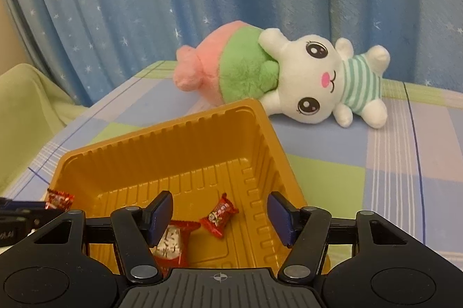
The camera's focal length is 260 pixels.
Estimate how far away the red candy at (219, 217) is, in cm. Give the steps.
Actual size ≈ 3.6 cm
Edges: (208, 231), (232, 204)
Apparent size = √((232 − 208)² + (231 − 204)²) = 36 px
Depth = focal length × actual size ÷ apparent size = 260 × 3.6 ÷ 36 = 26.0 cm
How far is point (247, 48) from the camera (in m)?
0.349
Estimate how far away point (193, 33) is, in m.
0.659
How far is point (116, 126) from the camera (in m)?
0.469
